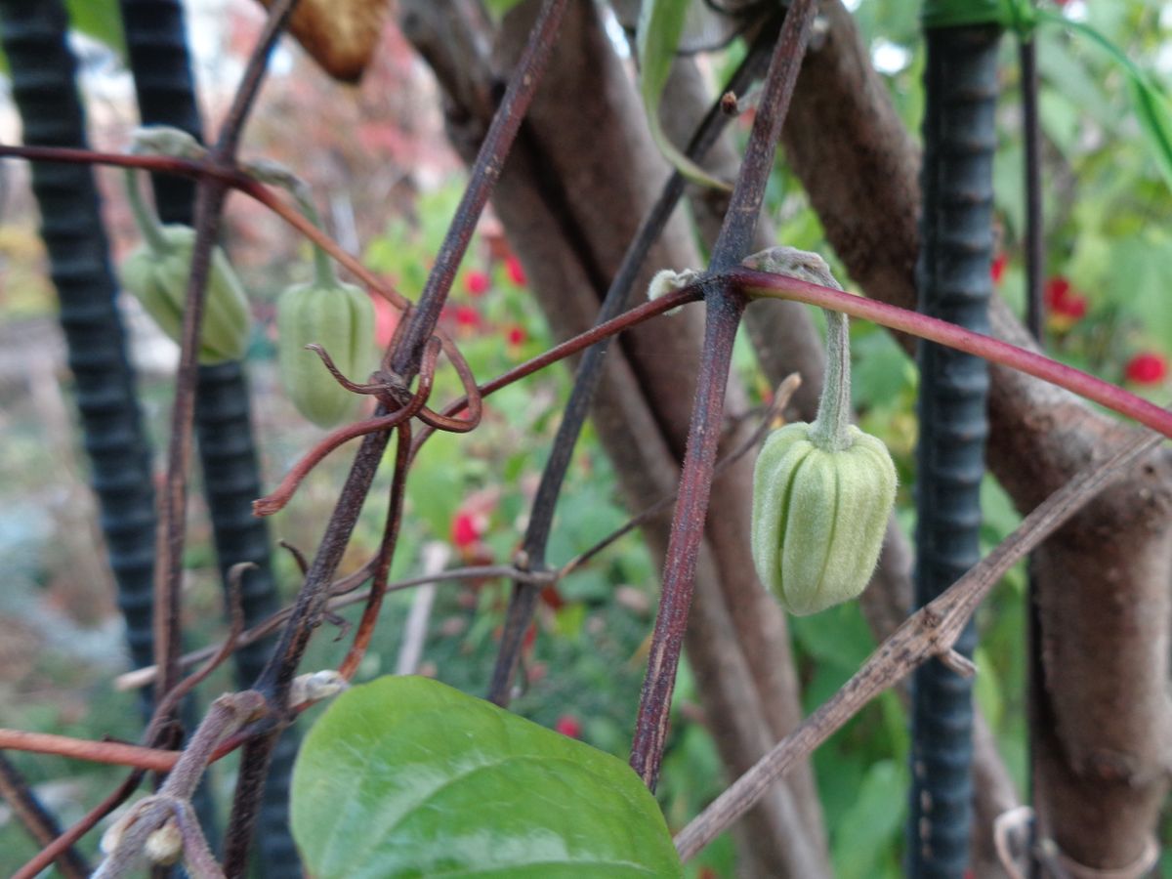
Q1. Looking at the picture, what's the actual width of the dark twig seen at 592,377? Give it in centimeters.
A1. 0.3 centimeters

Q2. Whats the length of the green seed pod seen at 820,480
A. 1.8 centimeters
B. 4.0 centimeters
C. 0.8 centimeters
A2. B

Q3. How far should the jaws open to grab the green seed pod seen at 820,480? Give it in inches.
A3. 0.6 inches

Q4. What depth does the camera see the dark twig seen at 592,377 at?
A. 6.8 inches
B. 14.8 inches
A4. A

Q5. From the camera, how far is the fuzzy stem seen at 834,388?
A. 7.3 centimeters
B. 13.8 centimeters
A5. B

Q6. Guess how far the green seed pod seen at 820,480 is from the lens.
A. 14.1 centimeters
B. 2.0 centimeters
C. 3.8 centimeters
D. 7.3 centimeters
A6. A

